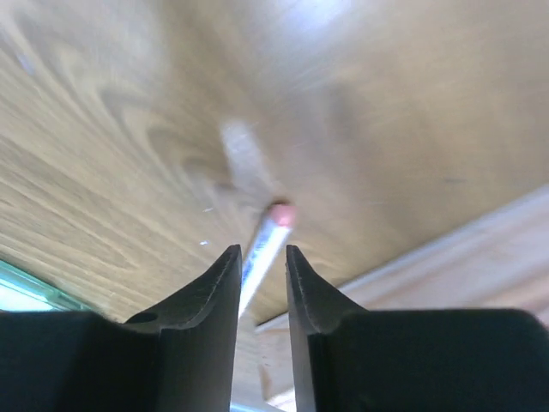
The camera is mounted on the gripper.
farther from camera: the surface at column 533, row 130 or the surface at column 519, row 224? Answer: the surface at column 519, row 224
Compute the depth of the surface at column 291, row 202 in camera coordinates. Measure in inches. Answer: about 7.0 inches
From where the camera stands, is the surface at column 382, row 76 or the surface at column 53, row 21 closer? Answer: the surface at column 53, row 21
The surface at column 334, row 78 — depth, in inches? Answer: about 5.3 inches
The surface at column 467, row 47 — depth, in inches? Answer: about 5.3 inches
